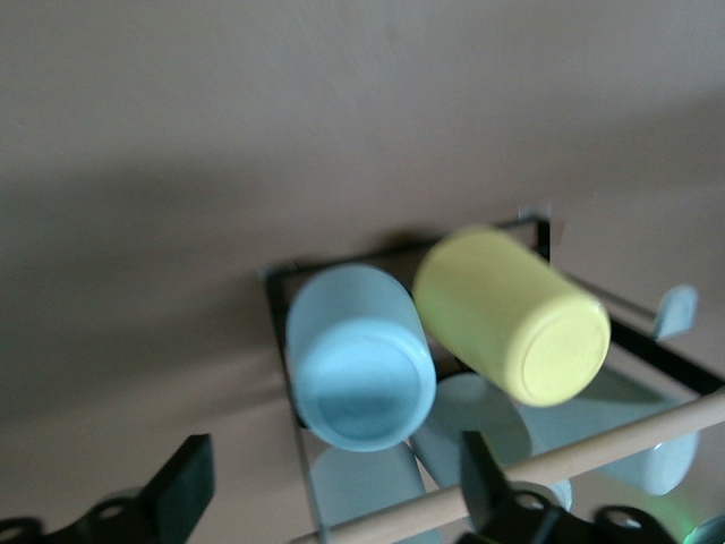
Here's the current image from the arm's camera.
Where in the image do you see a yellow cup, and how far from the camera (in cm)?
<515, 319>, 19.4 cm
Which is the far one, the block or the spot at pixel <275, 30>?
This photo doesn't show any block.
Locate a light blue cup with one point.
<360, 365>
